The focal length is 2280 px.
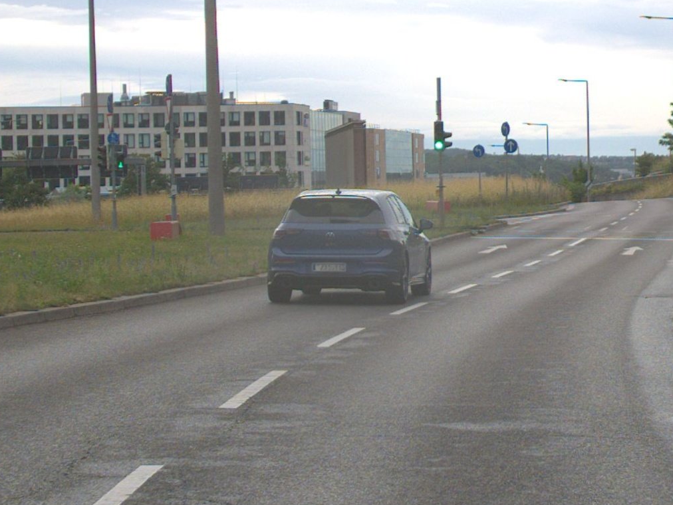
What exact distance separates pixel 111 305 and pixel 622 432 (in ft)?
42.0

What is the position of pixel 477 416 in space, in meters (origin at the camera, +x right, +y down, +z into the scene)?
(0.84, 0.97, 13.54)

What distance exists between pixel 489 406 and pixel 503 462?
107 inches

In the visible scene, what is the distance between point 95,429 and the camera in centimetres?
1285

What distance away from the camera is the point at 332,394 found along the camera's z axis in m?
14.9

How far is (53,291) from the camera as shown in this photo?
24.9 meters

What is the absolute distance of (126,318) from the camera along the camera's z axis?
2249 centimetres

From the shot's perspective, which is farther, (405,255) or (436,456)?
(405,255)

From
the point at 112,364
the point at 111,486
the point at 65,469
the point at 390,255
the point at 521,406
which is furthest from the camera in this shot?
the point at 390,255

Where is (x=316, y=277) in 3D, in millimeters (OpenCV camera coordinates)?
(-250, 298, 27843)

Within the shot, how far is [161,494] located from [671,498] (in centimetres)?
229

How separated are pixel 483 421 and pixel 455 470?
2036 millimetres

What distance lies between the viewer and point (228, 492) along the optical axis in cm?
1043

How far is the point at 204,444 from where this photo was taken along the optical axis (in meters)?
12.1

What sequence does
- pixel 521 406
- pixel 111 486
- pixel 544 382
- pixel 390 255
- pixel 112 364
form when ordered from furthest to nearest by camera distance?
1. pixel 390 255
2. pixel 112 364
3. pixel 544 382
4. pixel 521 406
5. pixel 111 486

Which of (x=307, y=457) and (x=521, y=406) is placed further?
(x=521, y=406)

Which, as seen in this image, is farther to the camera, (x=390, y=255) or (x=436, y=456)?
(x=390, y=255)

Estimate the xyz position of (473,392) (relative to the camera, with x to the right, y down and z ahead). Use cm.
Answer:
(90, 92, 1500)

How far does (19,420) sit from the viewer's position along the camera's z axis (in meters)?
13.3

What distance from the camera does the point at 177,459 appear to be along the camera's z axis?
11510 millimetres

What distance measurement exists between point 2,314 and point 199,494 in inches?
475

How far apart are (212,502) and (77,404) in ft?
13.5

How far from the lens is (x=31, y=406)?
14074 millimetres
